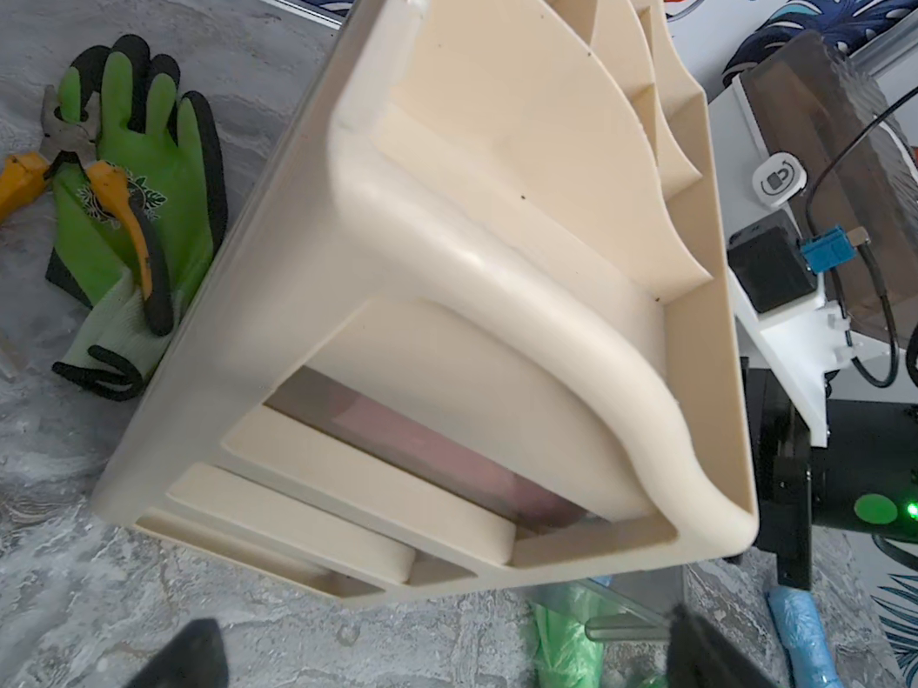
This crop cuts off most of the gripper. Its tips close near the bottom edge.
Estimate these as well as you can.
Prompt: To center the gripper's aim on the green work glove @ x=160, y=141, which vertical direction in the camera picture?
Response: Up.

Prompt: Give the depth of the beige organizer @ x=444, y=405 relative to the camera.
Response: 0.147 m.

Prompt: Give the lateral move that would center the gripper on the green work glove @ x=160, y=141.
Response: Left 0.189 m.

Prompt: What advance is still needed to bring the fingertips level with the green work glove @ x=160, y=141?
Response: 0.326 m.

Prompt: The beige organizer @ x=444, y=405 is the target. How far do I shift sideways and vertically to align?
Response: Left 0.002 m; up 0.004 m.

